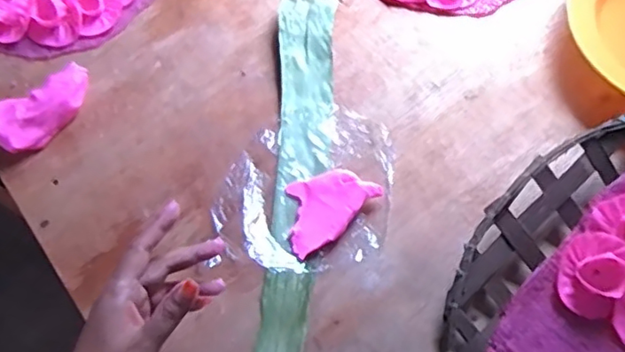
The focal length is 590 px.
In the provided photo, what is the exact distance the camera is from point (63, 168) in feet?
1.892

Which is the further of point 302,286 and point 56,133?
point 56,133

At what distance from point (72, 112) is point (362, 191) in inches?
11.78

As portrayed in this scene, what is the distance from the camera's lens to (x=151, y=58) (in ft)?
2.040

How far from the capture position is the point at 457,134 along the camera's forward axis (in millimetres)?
579

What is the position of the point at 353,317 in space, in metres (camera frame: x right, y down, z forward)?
(0.035, 0.124, 0.515)

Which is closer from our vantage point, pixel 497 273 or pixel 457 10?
pixel 497 273

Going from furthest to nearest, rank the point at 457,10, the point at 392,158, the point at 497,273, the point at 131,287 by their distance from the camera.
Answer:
the point at 457,10 > the point at 392,158 > the point at 497,273 > the point at 131,287

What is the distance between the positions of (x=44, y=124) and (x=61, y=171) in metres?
0.049

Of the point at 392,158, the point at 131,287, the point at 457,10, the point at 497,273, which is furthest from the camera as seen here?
the point at 457,10

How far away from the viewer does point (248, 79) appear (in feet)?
2.008

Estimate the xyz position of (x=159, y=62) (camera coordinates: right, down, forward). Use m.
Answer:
(-0.161, -0.118, 0.620)

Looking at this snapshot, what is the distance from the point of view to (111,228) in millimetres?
551

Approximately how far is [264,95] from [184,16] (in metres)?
0.130

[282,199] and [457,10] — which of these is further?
[457,10]

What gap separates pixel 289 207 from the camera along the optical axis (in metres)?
0.557

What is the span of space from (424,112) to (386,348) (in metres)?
0.232

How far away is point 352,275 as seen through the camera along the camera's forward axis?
20.84 inches

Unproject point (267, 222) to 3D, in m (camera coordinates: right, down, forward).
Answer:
(-0.043, 0.045, 0.555)

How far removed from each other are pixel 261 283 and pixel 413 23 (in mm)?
311

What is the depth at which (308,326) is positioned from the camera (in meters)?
0.517

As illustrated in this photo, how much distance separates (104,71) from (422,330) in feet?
1.347

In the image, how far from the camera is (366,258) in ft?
1.752
